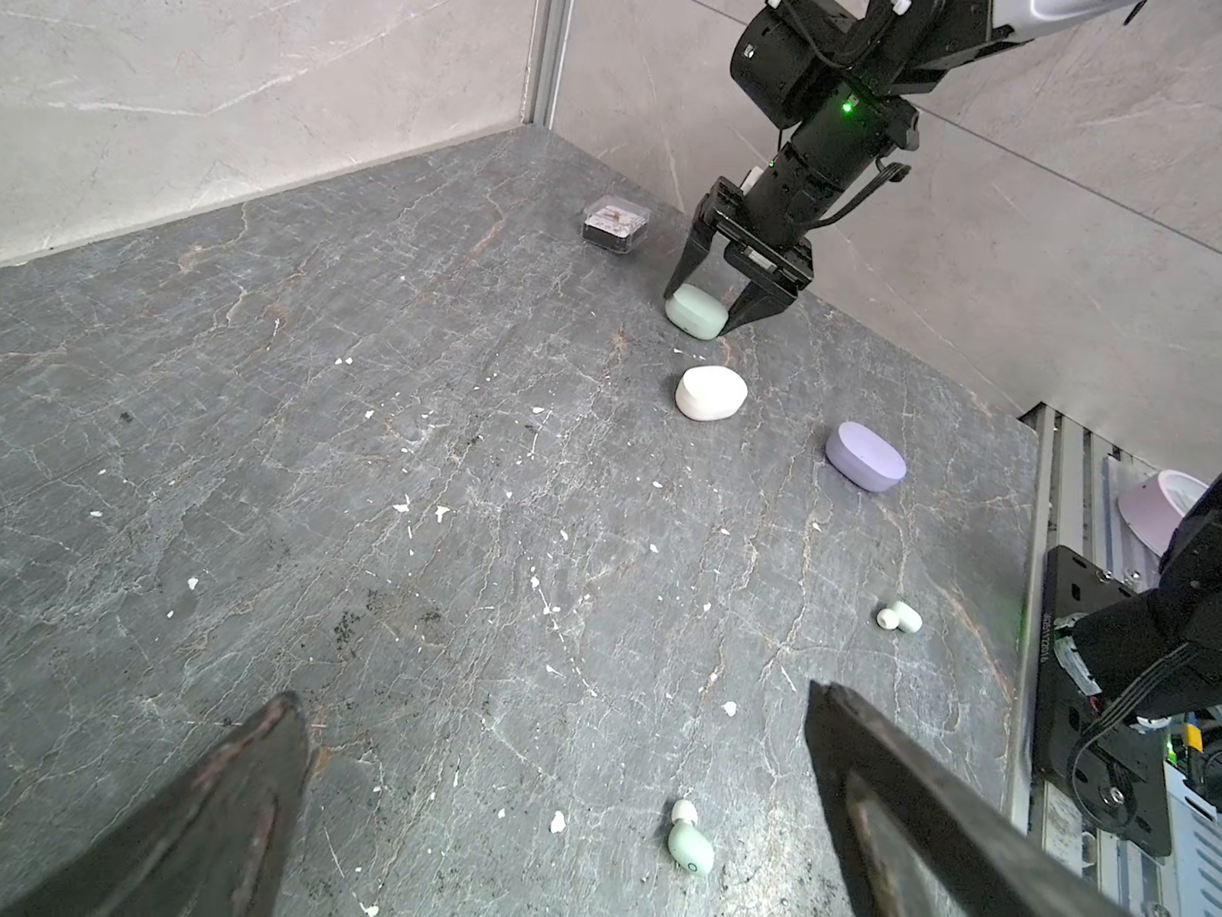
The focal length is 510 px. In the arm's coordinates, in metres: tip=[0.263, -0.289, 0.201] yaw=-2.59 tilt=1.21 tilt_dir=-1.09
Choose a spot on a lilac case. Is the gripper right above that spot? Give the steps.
Lilac case: at (868, 460)
Going straight down, the gripper lands at: (484, 854)
Error right in the picture ~ 0.284 m
Error up in the picture ~ 0.234 m
Picture right, in the arm's axes = (cos(yaw), sin(yaw)) = (cos(-2.59), sin(-2.59)) = (-0.852, -0.524)
Picture up, in the arm's axes = (-sin(yaw), cos(yaw)) = (0.524, -0.852)
Move = error right * picture right + error up * picture up = 0.284 * (-0.852, -0.524) + 0.234 * (0.524, -0.852) = (-0.119, -0.348) m
New position = tip + move = (0.263, -0.289) + (-0.119, -0.348) = (0.144, -0.637) m
Distance to move = sqrt((-0.119)**2 + (-0.348)**2) = 0.368 m
Lined up (within 0.02 m)? 0.368 >= 0.02, so no
